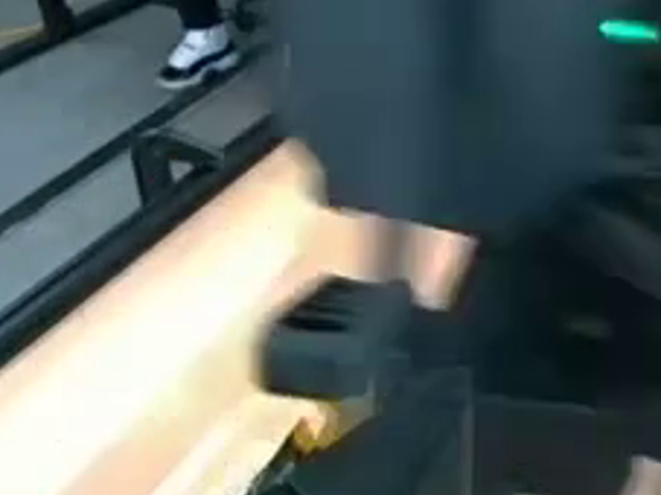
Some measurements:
depth from camera for the spot at pixel 522,181
In cm, please. Answer: ~16.0 cm
In terms of distance from the camera, does the spot at pixel 377,429 exceed the spot at pixel 257,417? Answer: no
Depth comparison between the spot at pixel 138,68 and the spot at pixel 531,315: which is farther? Answer: the spot at pixel 138,68
Any idea how far the spot at pixel 138,68 is from the spot at pixel 257,417 in cm? Answer: ~261.1 cm
Which of these two is further from the camera: the spot at pixel 100,138, the spot at pixel 100,225? Answer: the spot at pixel 100,138
Estimate how far the spot at pixel 377,429 lies from the spot at pixel 100,138 in the physical scene. In cm, please. Answer: ~266.0 cm
How far off is the spot at pixel 522,181 from the spot at pixel 531,315 in cm? Answer: ~3.1 cm
